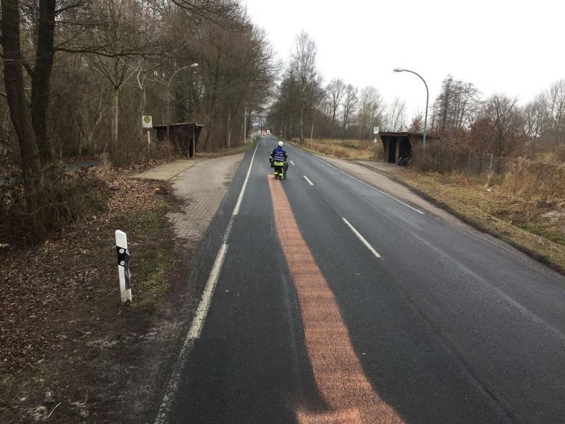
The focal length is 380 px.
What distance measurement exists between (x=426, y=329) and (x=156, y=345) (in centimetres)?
333

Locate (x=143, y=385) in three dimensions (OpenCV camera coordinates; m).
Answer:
(-1.32, 1.65, 3.62)

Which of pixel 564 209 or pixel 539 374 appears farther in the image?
pixel 564 209

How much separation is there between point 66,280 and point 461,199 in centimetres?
1487

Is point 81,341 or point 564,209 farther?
point 564,209

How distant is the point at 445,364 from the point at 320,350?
1.35m

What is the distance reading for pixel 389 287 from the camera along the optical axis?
6230 mm

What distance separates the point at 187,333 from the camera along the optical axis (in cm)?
454

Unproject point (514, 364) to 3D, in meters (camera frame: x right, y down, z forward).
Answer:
(2.55, 1.68, 4.18)

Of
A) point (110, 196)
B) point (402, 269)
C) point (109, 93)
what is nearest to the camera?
point (402, 269)

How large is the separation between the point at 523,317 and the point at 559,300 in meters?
1.28

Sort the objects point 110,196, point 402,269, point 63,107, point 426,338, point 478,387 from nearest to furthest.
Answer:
1. point 478,387
2. point 426,338
3. point 402,269
4. point 110,196
5. point 63,107

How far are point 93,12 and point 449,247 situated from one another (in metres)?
10.3

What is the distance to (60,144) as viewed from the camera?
24578 millimetres

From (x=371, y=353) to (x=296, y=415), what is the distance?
53.1 inches

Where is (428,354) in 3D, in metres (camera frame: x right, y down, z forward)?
(1.66, 1.62, 4.32)

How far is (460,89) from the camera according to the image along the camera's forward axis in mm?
64938

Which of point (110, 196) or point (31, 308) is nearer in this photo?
point (31, 308)

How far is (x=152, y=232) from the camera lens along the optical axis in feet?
28.8

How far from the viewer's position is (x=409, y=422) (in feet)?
10.6

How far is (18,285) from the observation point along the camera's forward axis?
6023 mm

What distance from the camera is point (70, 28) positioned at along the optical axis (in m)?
9.81

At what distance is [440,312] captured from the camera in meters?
5.39
